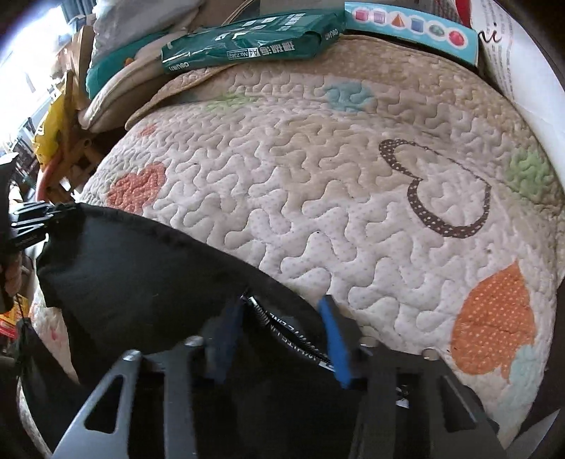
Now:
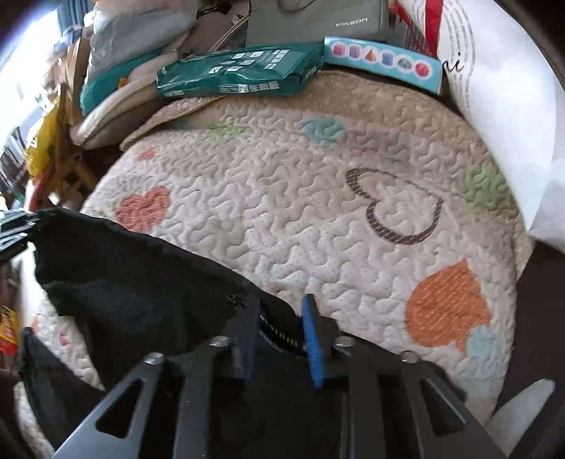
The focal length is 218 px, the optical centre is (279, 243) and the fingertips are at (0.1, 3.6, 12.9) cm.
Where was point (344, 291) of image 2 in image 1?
[378, 299]
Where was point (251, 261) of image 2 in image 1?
[254, 252]
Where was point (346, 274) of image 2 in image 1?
[383, 276]
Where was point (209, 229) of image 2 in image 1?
[205, 210]
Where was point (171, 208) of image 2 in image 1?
[165, 186]
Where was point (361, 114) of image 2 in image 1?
[393, 79]
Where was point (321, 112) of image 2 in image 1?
[345, 77]
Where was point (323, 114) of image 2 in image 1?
[348, 79]
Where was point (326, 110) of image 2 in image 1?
[351, 75]
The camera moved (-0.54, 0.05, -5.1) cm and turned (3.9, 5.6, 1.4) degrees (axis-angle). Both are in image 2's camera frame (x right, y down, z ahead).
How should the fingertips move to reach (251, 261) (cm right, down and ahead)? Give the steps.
Same point in image 1: (254, 252)
Lens distortion: small
Without the rotation = (254, 252) rotated by (-3.9, -5.6, -1.4) degrees = (232, 268)
Shift in x = 232 − 251 = -19 px
Pixels from centre = 232 − 279 = -47 px
Depth = (focal length × move right − pixels from centre × move ahead) / shift = (218 × (-0.54) − (-47) × (-5.1)) / (-19) = (-117.72 − 239.7) / (-19) = -357.42 / (-19) = 18.8 cm
Right of the camera = (x − centre x) × depth / focal length = (251 − 279) × 18.8 / 218 = -2.4 cm
Down from the camera = (y − centre y) × depth / focal length = (261 − 243) × 18.8 / 218 = 1.6 cm
Offset = (right, down, depth) − fingertips = (-2.4, 1.6, 18.8) − (0.1, 3.6, 12.9) = (-2.5, -2.0, 5.9) cm
Between the fingers? no
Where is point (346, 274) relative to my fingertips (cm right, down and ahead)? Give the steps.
Same point in image 1: (383, 276)
Lens distortion: too large to triangulate
Estimated depth ≈ 17.4 cm
Right of the camera ≈ 5.6 cm
Down from the camera ≈ 2.6 cm
Offset = (right, down, depth) − fingertips = (5.6, 2.6, 17.4) − (0.1, 3.6, 12.9) = (5.5, -1.0, 4.5) cm
Between the fingers? no
